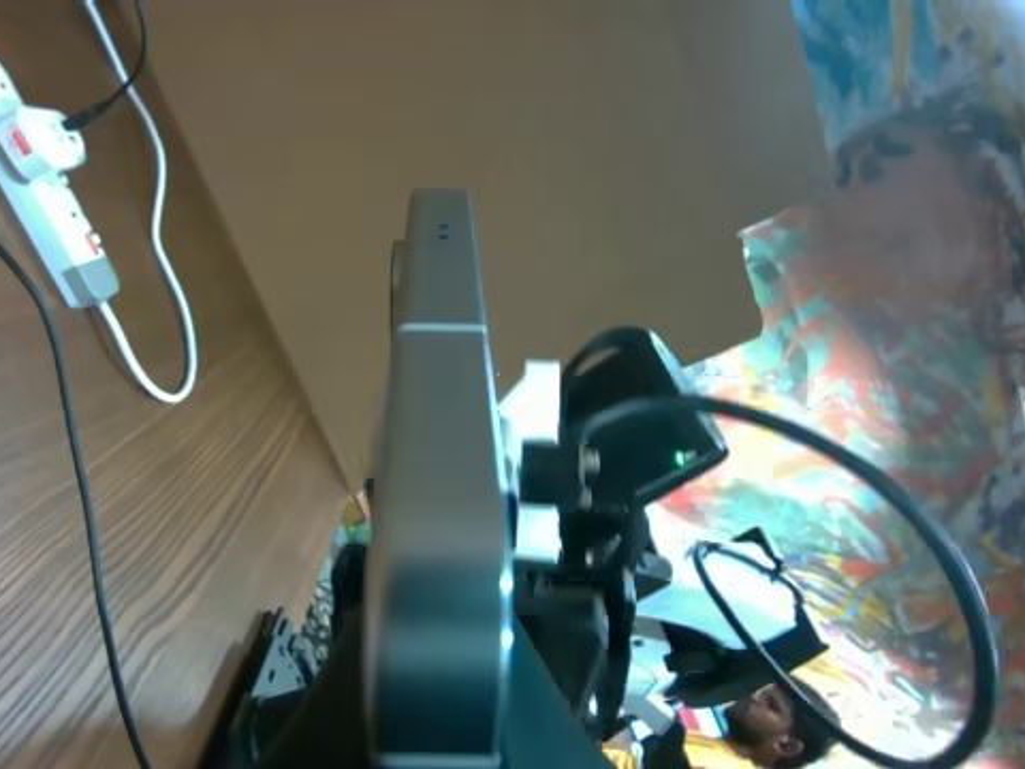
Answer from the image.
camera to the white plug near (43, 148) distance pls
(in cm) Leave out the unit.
50.8
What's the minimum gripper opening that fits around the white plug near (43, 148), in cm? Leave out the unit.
4.6
